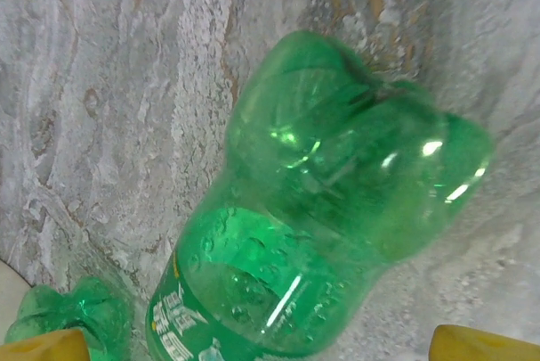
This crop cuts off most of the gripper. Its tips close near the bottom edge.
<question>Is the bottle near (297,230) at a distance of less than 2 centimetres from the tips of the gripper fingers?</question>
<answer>no</answer>
